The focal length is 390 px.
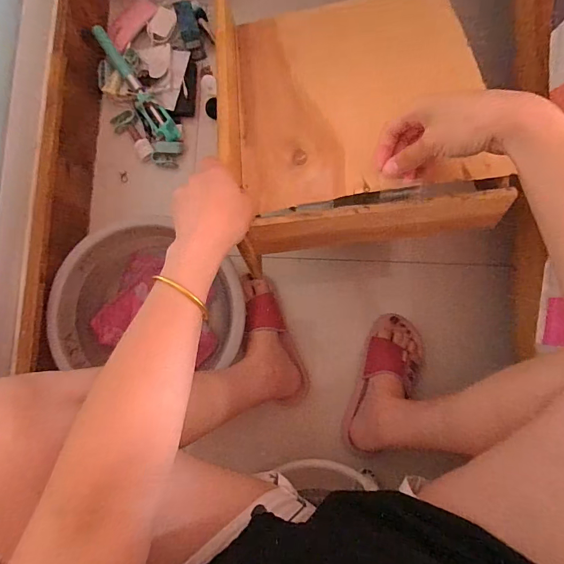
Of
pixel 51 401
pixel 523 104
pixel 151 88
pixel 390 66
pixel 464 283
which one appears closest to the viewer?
pixel 523 104

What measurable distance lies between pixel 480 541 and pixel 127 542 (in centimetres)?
29.6

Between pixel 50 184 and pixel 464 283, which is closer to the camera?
pixel 50 184

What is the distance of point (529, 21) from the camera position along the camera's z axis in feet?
1.904

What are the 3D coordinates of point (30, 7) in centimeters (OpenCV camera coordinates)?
(-38.2, -41.7, 59.5)

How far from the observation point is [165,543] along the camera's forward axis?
1.088 feet

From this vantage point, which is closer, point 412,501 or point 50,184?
point 412,501

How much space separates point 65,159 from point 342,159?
1.629 ft

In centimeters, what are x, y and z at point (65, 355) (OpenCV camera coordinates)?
(-35.6, 12.1, 63.4)

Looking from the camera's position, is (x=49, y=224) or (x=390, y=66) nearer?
(x=390, y=66)

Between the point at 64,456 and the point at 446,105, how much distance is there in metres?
0.403

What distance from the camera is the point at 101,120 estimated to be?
791 mm

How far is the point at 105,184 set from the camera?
861 millimetres

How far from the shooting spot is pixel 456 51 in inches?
18.26

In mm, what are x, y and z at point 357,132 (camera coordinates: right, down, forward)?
(85, -169, 448)

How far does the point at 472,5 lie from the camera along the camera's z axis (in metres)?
0.703

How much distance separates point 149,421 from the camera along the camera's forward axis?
29.5 cm

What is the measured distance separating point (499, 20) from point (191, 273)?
689 millimetres

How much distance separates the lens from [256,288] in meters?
0.688

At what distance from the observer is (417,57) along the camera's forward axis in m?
0.474

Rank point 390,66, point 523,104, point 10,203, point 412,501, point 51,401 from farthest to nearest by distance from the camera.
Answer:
point 10,203 → point 390,66 → point 412,501 → point 51,401 → point 523,104

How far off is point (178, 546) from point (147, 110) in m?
0.701

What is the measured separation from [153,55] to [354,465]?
84.8 centimetres
